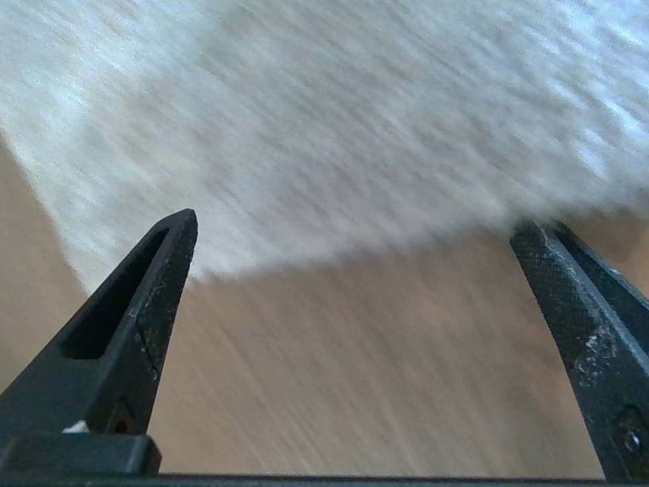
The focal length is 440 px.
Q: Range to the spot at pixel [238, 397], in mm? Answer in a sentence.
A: Seen from the camera, the spot at pixel [238, 397] lies at a depth of 213 millimeters.
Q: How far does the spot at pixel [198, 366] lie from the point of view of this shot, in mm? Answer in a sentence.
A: From the viewpoint of this photo, the spot at pixel [198, 366] is 222 millimeters away.
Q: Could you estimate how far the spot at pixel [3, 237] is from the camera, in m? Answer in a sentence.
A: The spot at pixel [3, 237] is at a depth of 0.262 meters.
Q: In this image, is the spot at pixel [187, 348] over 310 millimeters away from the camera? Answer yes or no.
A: no
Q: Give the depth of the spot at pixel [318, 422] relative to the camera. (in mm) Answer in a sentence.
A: Measured from the camera, the spot at pixel [318, 422] is 200 millimeters away.
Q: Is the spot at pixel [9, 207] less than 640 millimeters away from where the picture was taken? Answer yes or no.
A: yes
